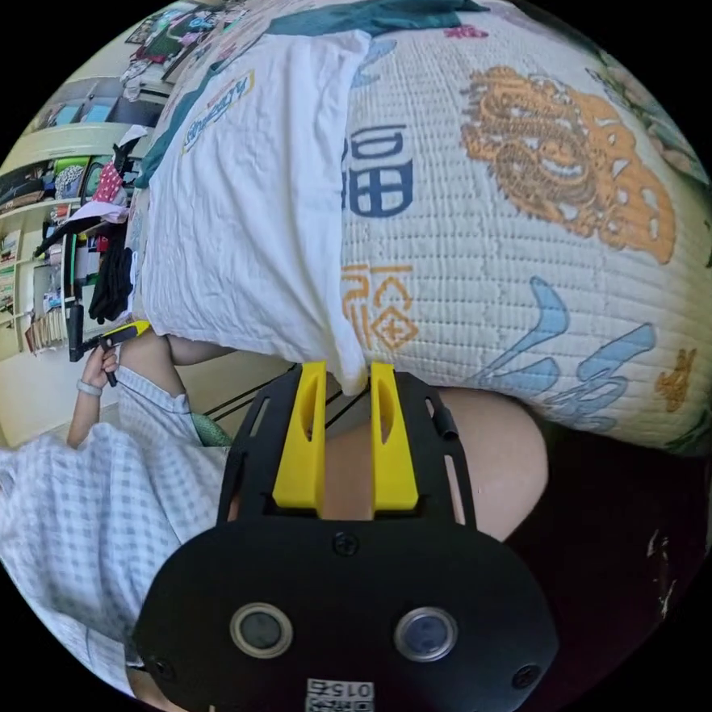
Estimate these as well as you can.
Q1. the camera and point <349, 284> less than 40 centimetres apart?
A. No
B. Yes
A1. B.

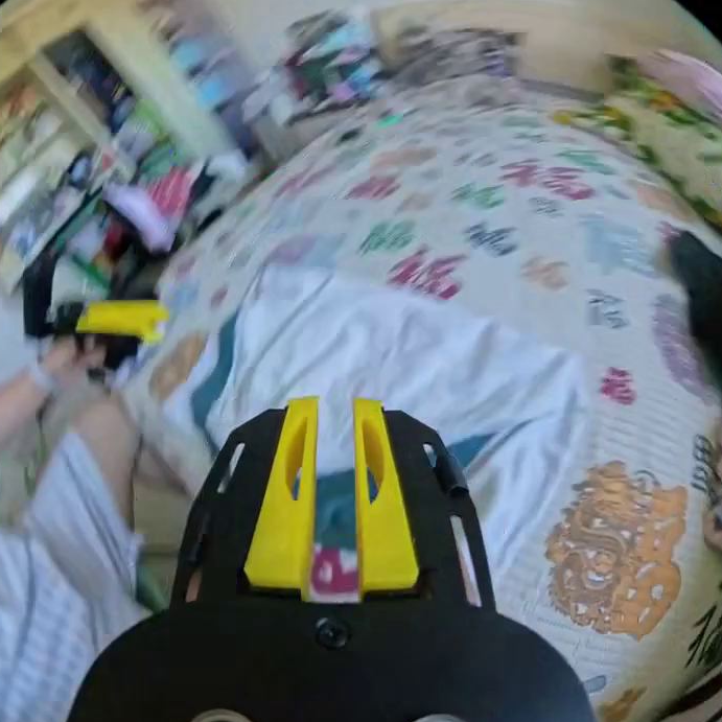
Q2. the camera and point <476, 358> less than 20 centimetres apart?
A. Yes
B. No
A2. B.

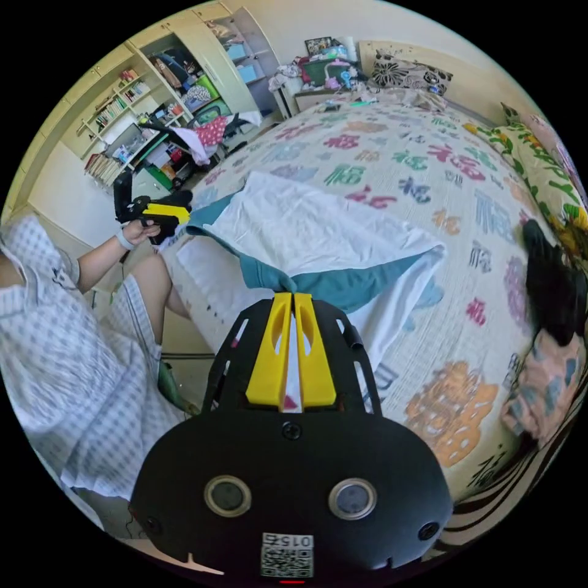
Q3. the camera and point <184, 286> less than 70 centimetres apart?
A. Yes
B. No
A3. A.

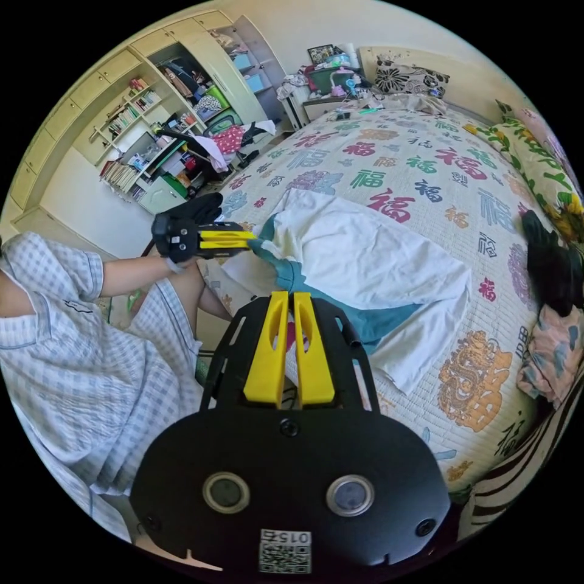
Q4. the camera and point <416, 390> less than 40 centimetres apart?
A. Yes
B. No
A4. A.

